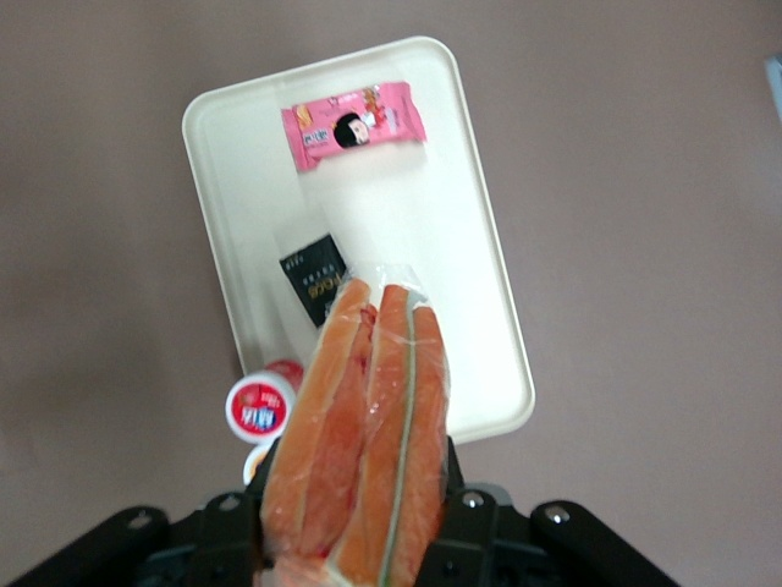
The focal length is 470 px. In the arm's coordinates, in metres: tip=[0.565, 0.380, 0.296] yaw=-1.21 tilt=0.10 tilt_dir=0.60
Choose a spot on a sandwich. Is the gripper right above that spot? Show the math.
Sandwich: at (361, 428)
Where the gripper would land: (366, 455)
Gap right in the image ≈ 0.001 m
Gap up in the image ≈ 0.017 m
Image right, in the arm's axes = (cos(yaw), sin(yaw)) = (cos(-1.21), sin(-1.21)) = (0.353, -0.936)
Image up, in the arm's axes = (-sin(yaw), cos(yaw)) = (0.936, 0.353)
Move = gap right × image right + gap up × image up = 0.001 × (0.353, -0.936) + 0.017 × (0.936, 0.353) = (0.016, 0.005) m
Target = tip + move = (0.565, 0.380) + (0.016, 0.005) = (0.581, 0.385) m
Length of the move = √(0.016² + 0.005²) = 0.017 m
Lined up (within 0.02 m)? 0.017 < 0.02, so yes
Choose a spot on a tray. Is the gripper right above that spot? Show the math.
Tray: at (475, 280)
Where the gripper would land: (366, 455)
Gap right in the image ≈ 0.077 m
Gap up in the image ≈ 0.054 m
Image right, in the arm's axes = (cos(yaw), sin(yaw)) = (cos(-1.21), sin(-1.21)) = (0.353, -0.936)
Image up, in the arm's axes = (-sin(yaw), cos(yaw)) = (0.936, 0.353)
Move = gap right × image right + gap up × image up = 0.077 × (0.353, -0.936) + 0.054 × (0.936, 0.353) = (0.078, -0.053) m
Target = tip + move = (0.565, 0.380) + (0.078, -0.053) = (0.643, 0.327) m
Length of the move = √(0.078² + (-0.053)²) = 0.094 m
Lined up (within 0.02 m)? 0.094 ≥ 0.02, so no
